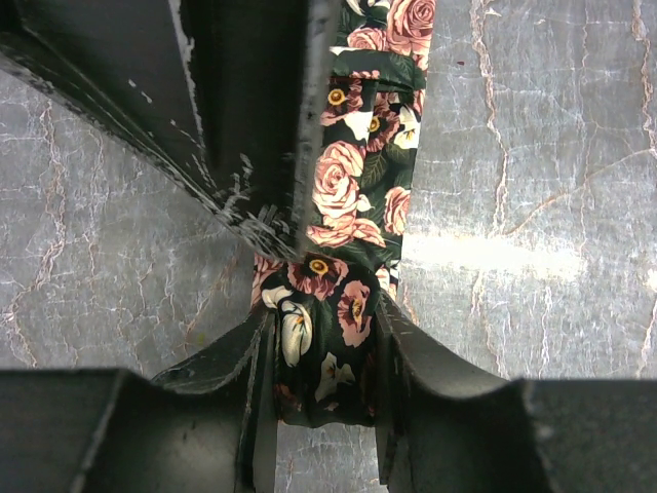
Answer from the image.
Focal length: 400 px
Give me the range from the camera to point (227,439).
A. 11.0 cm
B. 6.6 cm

B. 6.6 cm

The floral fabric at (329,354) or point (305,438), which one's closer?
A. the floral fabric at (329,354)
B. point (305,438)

A. the floral fabric at (329,354)

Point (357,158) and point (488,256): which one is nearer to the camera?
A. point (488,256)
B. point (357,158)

B. point (357,158)

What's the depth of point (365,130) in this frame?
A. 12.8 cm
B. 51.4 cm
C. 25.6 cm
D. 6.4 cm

A. 12.8 cm

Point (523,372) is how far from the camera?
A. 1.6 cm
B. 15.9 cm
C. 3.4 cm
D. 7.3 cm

B. 15.9 cm

